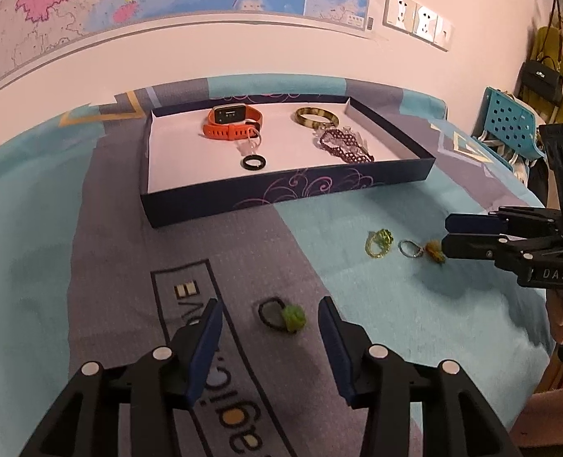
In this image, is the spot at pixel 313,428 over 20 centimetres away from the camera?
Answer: No.
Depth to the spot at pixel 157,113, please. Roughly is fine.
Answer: 27 centimetres.
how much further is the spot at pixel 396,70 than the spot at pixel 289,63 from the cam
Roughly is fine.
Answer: 8 centimetres.
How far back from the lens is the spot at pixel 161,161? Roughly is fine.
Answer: 23 centimetres.
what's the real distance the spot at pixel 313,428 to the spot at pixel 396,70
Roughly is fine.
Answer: 62 centimetres.
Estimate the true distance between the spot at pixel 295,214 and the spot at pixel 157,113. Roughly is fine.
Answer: 23 centimetres.
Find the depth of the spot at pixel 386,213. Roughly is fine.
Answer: 22 centimetres.
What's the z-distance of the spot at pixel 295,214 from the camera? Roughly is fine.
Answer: 20 centimetres.
